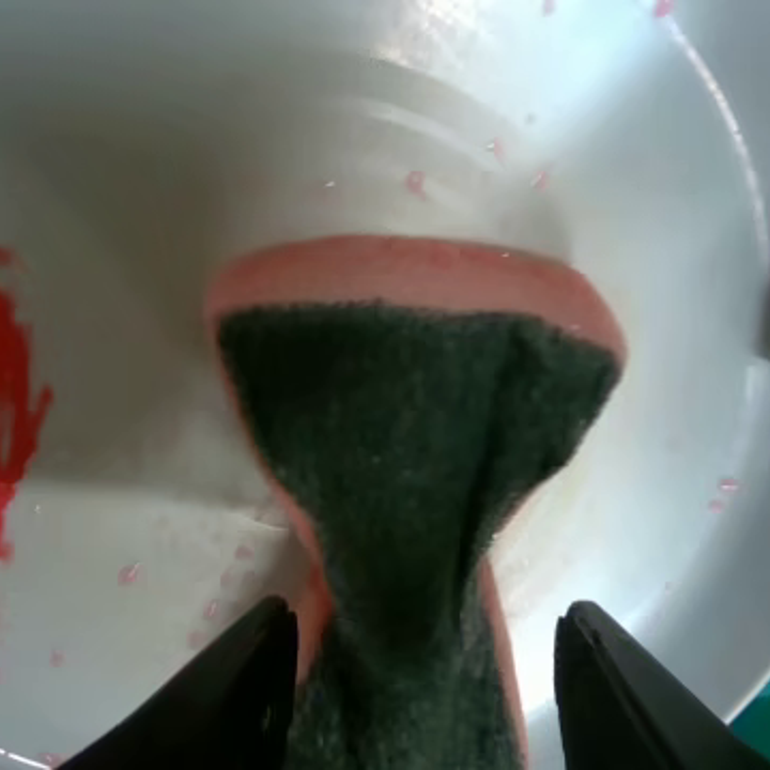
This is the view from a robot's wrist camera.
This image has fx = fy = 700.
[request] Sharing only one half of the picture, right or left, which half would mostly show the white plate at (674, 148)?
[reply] right
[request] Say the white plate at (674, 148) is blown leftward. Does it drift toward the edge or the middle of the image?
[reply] the middle
